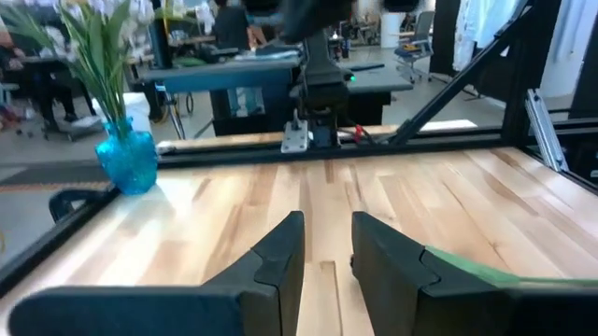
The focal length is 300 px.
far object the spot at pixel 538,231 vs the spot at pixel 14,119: the spot at pixel 14,119
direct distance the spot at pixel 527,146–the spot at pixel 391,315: 63.5 centimeters
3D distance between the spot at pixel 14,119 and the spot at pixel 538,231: 536.6 centimeters
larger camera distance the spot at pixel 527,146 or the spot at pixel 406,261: the spot at pixel 527,146
